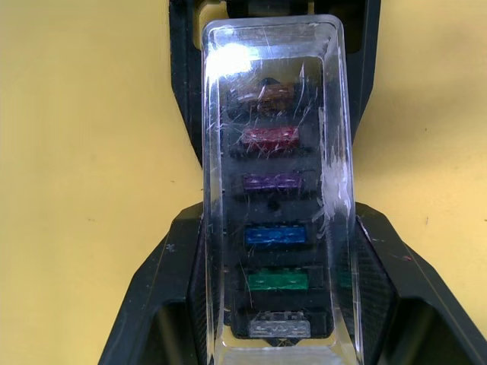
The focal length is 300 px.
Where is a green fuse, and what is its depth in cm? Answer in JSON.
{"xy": [286, 279], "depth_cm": 8.4}
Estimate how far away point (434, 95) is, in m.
0.12
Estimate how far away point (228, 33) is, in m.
0.09
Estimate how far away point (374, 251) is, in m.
0.07
